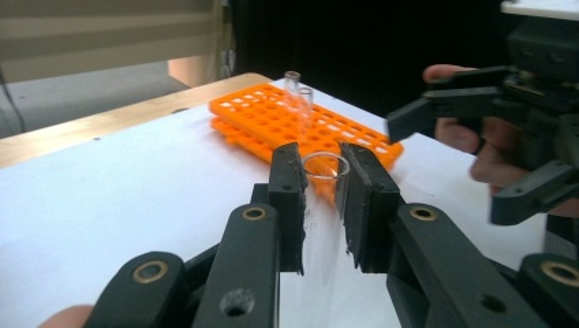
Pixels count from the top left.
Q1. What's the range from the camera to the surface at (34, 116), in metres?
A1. Somewhere near 1.584 metres.

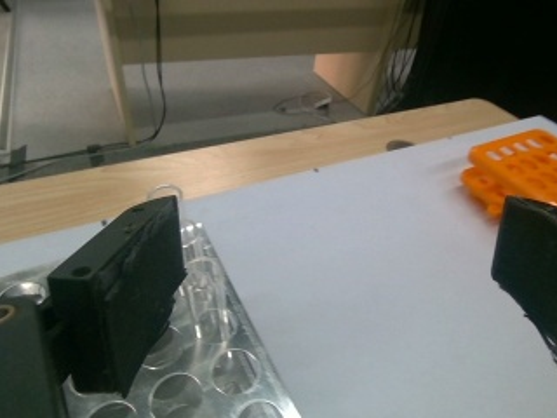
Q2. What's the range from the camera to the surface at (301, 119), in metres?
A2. Somewhere near 1.839 metres.

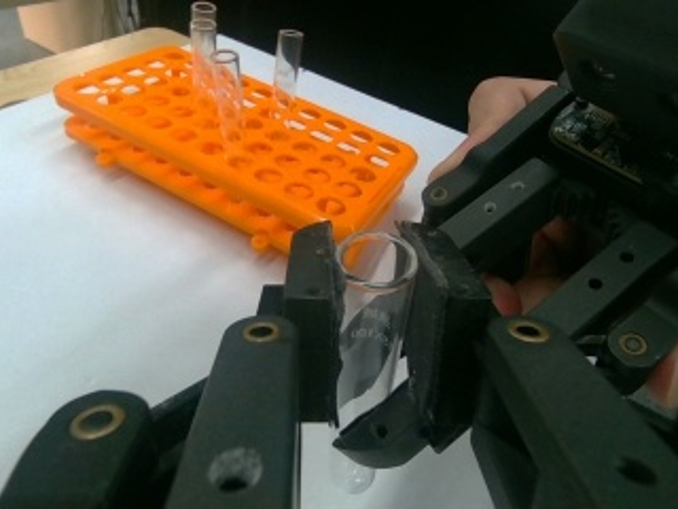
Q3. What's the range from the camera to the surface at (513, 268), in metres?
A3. Somewhere near 0.159 metres.

